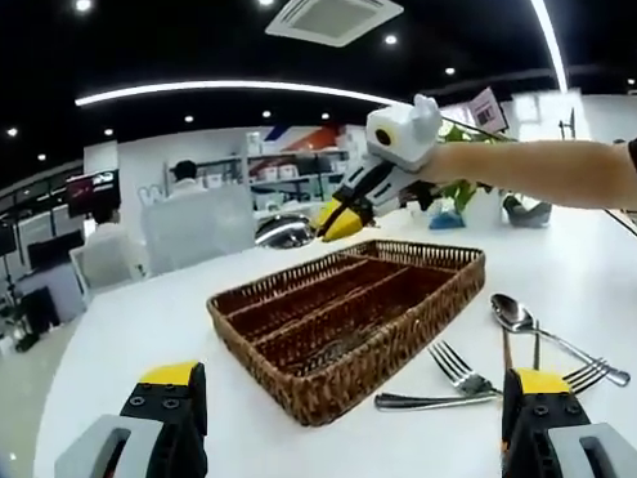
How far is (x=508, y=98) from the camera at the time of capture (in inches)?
136.12

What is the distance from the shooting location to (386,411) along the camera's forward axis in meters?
0.176

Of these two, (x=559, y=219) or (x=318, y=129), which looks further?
(x=318, y=129)

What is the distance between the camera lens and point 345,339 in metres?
0.286

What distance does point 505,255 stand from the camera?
45.1 centimetres

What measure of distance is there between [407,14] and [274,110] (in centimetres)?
310.3

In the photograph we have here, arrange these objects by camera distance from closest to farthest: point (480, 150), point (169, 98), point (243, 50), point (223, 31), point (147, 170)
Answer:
point (480, 150) < point (223, 31) < point (243, 50) < point (169, 98) < point (147, 170)

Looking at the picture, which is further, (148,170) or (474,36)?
(148,170)

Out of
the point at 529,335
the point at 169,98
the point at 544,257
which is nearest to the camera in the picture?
the point at 529,335

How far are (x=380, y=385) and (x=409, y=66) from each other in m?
4.149

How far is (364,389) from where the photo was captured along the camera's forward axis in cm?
20.0

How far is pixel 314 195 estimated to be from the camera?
4.182 m

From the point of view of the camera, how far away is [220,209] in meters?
1.022

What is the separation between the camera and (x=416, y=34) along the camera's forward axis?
2315 millimetres

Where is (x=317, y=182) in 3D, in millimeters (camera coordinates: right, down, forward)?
(-29, -877, 4166)

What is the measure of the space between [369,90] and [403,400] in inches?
187.95

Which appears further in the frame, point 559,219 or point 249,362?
point 559,219

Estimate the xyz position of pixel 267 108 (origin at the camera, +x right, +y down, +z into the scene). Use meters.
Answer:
(-1.002, -2.346, 4.497)

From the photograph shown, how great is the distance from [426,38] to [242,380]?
3.568m

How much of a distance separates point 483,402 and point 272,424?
168 mm

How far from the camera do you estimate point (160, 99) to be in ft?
10.308

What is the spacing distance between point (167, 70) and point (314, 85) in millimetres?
2188

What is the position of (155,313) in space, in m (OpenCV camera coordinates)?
(-0.334, 0.147, 0.460)
